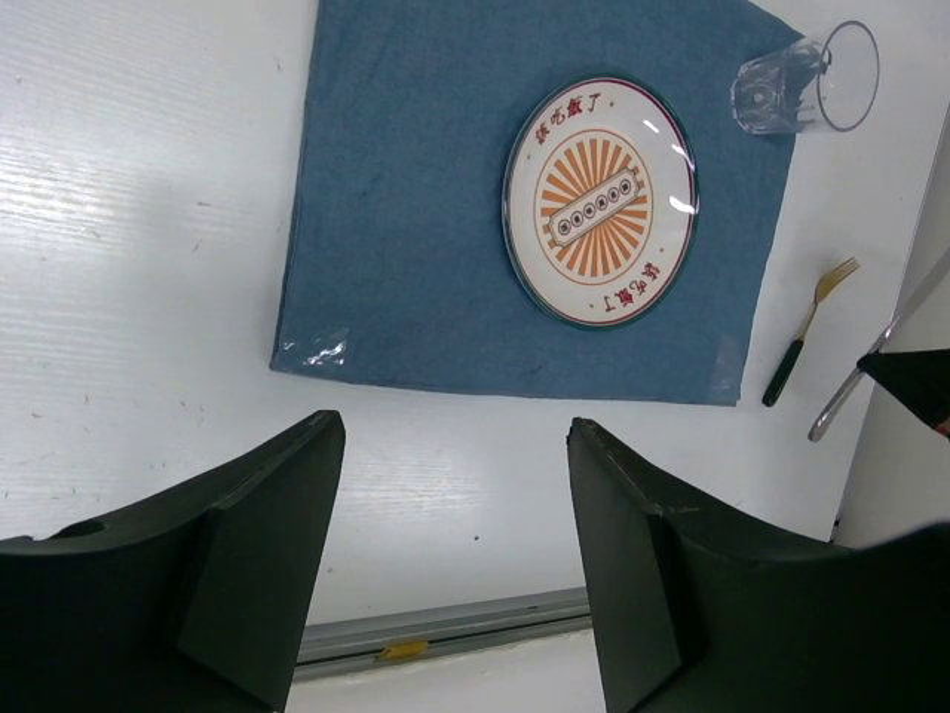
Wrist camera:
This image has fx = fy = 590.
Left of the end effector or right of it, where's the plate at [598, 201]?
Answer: Right.
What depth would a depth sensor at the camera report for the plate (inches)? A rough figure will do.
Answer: About 19 inches.
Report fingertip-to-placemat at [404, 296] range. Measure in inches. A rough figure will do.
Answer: About 11 inches.
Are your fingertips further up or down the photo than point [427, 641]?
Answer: Up.
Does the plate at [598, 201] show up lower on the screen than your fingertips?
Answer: No.
